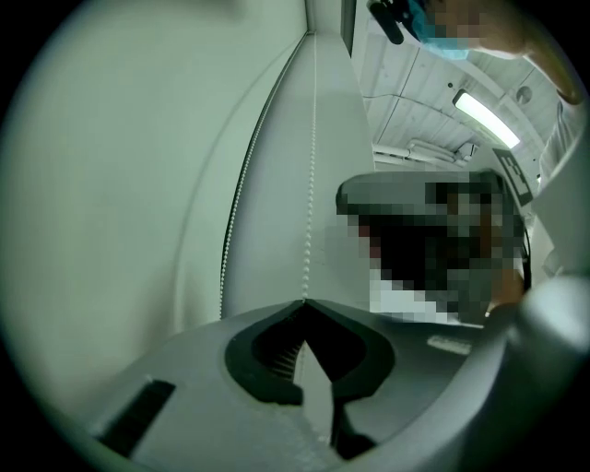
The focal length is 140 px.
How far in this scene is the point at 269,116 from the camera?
242 millimetres

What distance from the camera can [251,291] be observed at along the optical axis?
0.197 metres

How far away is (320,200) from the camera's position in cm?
20.3

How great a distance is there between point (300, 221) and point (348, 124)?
21.4 centimetres

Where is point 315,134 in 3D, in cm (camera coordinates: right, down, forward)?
(3.5, -18.5, 22.1)

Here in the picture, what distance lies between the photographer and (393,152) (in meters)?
1.215

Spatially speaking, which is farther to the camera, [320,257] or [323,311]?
[320,257]

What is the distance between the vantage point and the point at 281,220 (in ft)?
0.678

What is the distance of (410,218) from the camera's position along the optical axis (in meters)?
0.074

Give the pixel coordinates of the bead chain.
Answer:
(311, 185)

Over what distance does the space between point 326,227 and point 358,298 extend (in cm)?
11.1

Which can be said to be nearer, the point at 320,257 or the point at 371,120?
the point at 320,257

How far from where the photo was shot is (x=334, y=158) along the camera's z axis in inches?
8.27

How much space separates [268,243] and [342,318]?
0.503 feet

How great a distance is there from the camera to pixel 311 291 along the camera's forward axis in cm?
18.6

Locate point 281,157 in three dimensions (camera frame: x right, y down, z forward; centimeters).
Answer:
(-2.6, -13.6, 22.3)

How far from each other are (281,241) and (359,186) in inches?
5.37

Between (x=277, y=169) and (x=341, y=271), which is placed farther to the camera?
(x=277, y=169)
